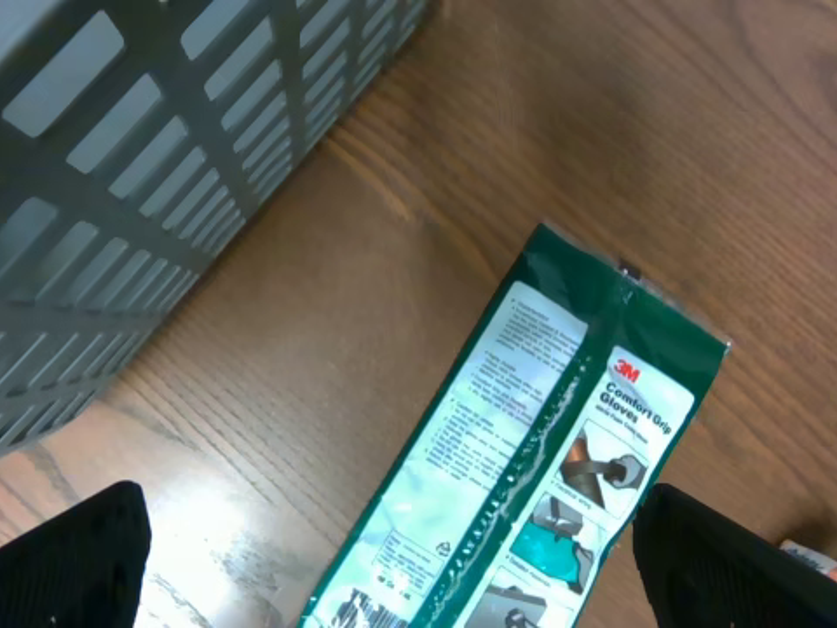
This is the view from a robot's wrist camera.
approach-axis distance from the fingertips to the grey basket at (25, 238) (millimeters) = 50
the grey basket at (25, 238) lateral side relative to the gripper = left
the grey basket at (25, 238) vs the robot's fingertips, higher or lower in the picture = higher
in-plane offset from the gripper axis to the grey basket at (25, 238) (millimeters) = left by 81; up by 32
